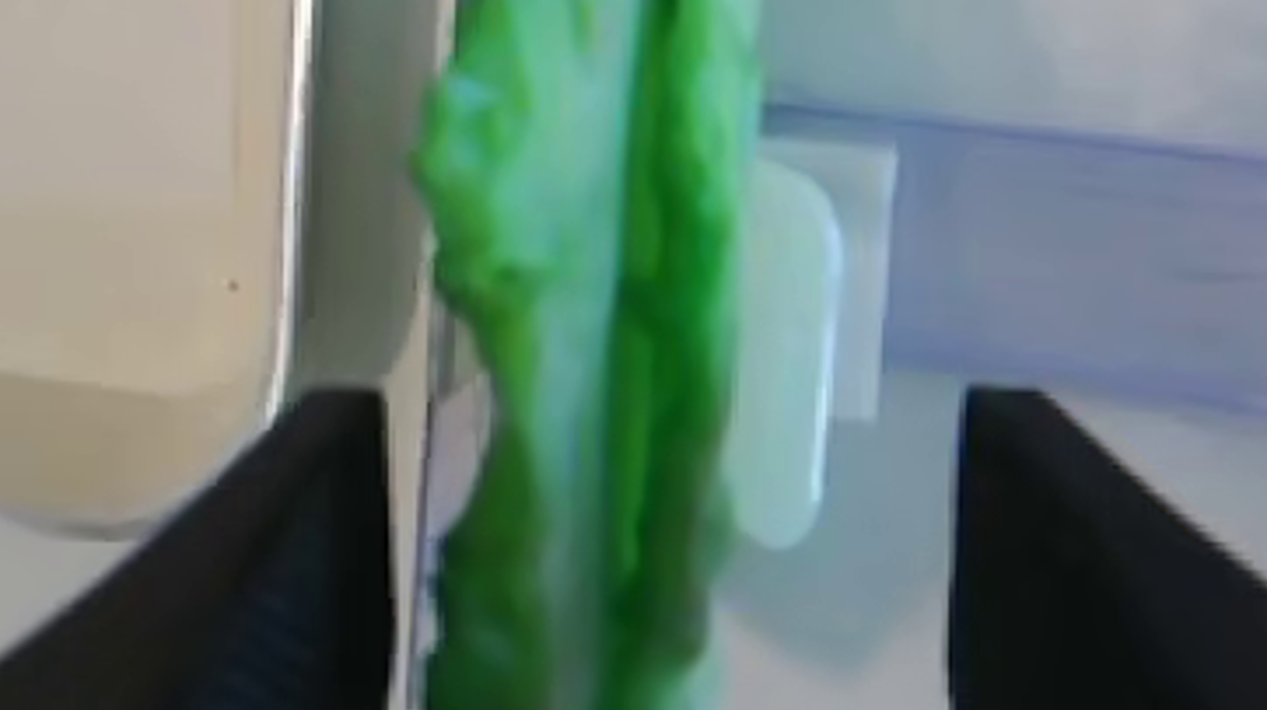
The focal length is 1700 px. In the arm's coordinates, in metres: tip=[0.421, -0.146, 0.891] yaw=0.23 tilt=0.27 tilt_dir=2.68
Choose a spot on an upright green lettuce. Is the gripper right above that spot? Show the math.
Upright green lettuce: at (593, 382)
Going straight down, the gripper lands at: (673, 623)
Offset right in the image: about -0.005 m
Offset up in the image: about 0.018 m
Image right, in the arm's axes = (cos(yaw), sin(yaw)) = (cos(0.23), sin(0.23)) = (0.974, 0.228)
Image up, in the arm's axes = (-sin(yaw), cos(yaw)) = (-0.228, 0.974)
Move = offset right * image right + offset up * image up = -0.005 * (0.974, 0.228) + 0.018 * (-0.228, 0.974) = (-0.009, 0.016) m
Target = tip + move = (0.421, -0.146) + (-0.009, 0.016) = (0.412, -0.130) m
Distance to move = sqrt((-0.009)^2 + 0.016^2) = 0.018 m
Lined up (within 0.02 m)? 0.018 < 0.02, so yes
